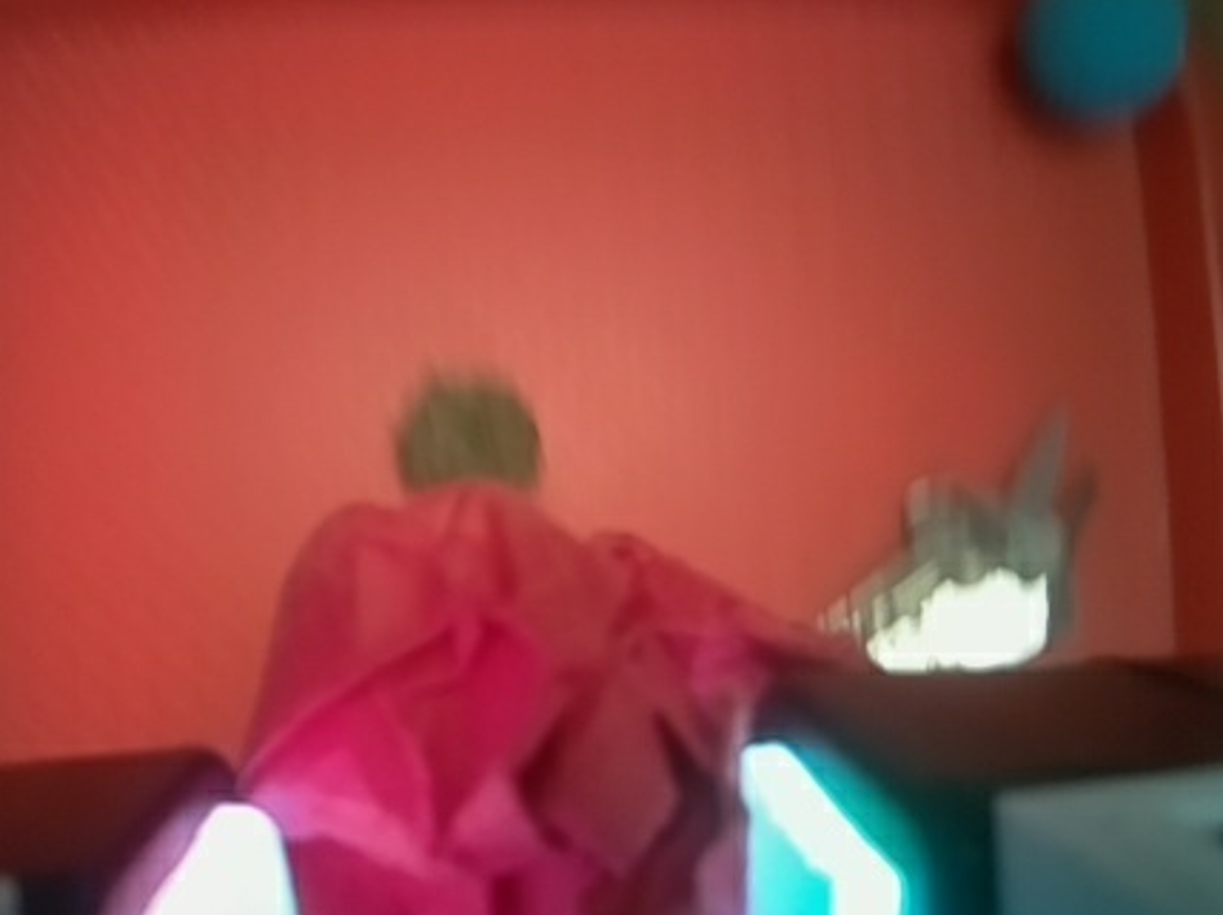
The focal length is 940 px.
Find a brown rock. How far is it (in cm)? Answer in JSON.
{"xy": [468, 431], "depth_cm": 25.2}
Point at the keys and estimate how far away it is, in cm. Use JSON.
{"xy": [979, 571], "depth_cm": 24.8}
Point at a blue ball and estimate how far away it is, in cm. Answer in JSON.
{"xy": [1107, 35], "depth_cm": 23.3}
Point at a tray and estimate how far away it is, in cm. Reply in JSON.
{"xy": [69, 300], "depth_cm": 25.5}
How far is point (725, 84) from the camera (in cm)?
25.7
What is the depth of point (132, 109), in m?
0.26
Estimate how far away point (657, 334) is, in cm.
25.3
